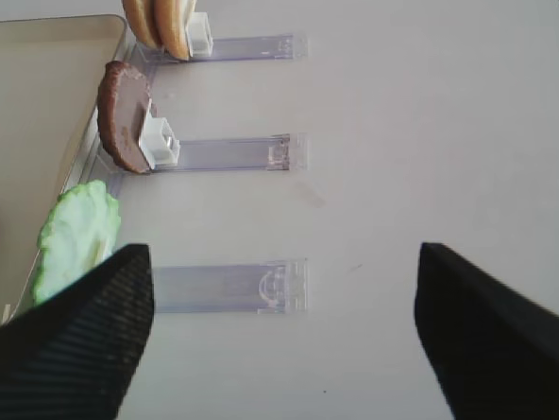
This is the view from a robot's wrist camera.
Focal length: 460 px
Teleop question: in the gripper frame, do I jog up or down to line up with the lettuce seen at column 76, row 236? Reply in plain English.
In the gripper frame, pointing straight at the lettuce seen at column 76, row 236 requires the gripper to move down.
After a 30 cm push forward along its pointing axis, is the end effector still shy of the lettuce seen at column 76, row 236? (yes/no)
no
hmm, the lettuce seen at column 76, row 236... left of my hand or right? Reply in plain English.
The side of the gripper that the lettuce seen at column 76, row 236 is on is the left.
